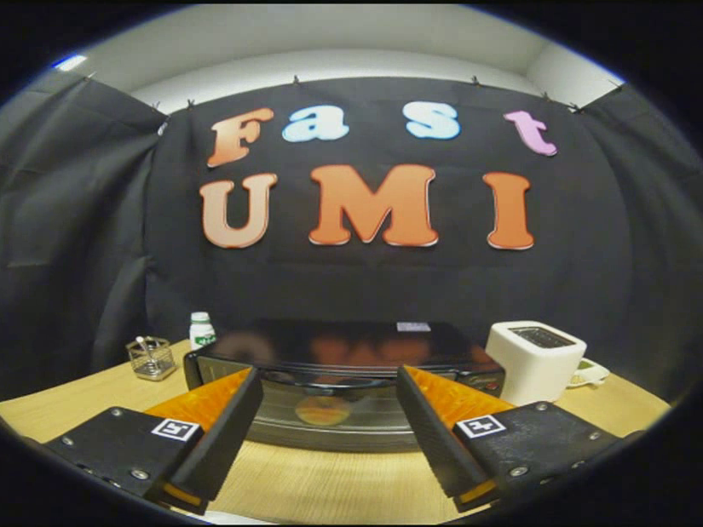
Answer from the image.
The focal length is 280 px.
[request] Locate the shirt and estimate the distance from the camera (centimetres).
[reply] I don't see any shirt in this image.
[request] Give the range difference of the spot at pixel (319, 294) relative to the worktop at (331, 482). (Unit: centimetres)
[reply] Around 59.9 cm.
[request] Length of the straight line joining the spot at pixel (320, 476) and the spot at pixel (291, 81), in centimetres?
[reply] Around 131.6 cm.
